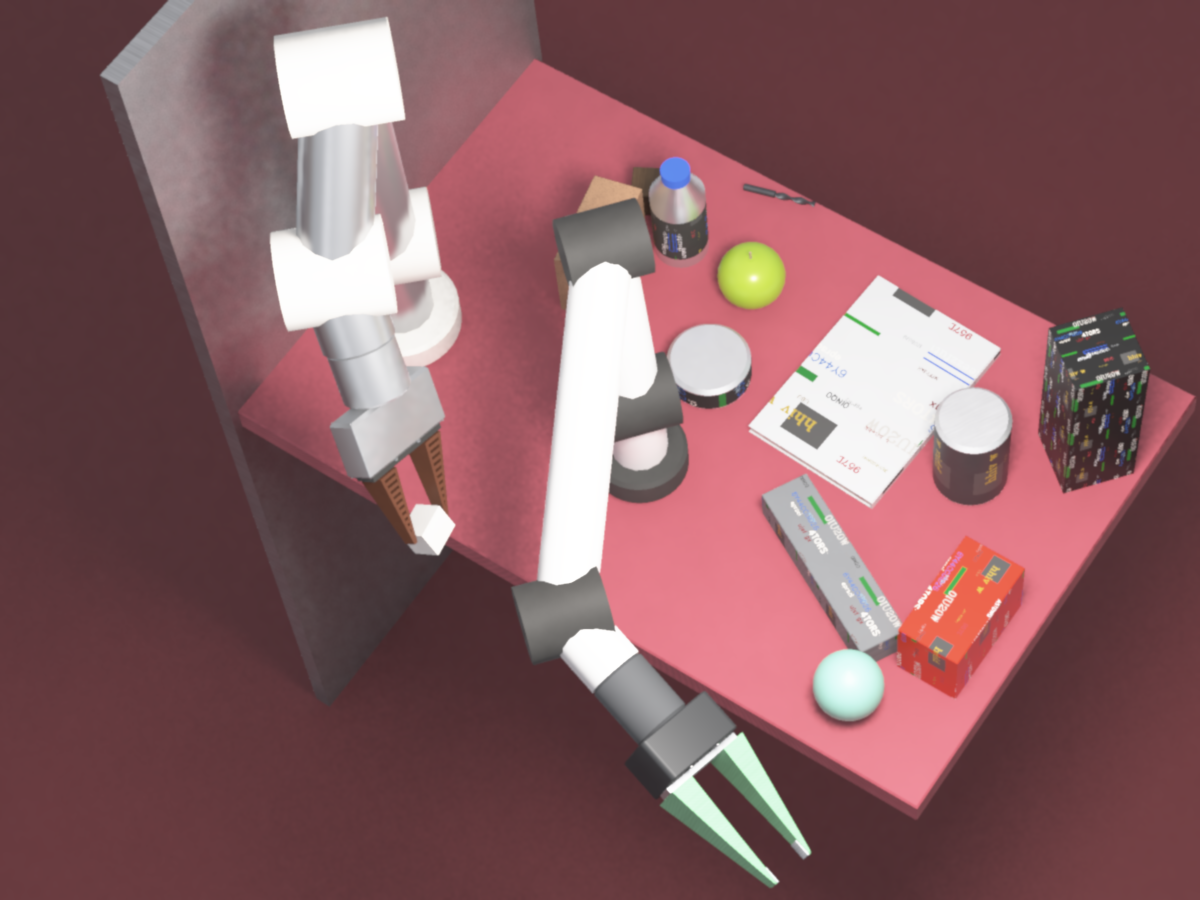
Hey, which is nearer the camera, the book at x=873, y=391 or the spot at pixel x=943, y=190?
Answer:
Between the book at x=873, y=391 and the spot at pixel x=943, y=190, the one closer to the camera is the book at x=873, y=391.
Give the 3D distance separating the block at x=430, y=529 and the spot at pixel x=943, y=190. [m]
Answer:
The straight-line distance between the block at x=430, y=529 and the spot at pixel x=943, y=190 is 1.38 m.
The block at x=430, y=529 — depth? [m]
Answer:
The depth of the block at x=430, y=529 is 2.85 m.
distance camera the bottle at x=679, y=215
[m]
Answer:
Relative to the camera, the bottle at x=679, y=215 sits at a depth of 3.10 m.
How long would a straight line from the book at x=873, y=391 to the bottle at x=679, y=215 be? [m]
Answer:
The estimated distance from the bottle at x=679, y=215 to the book at x=873, y=391 is 0.26 m.
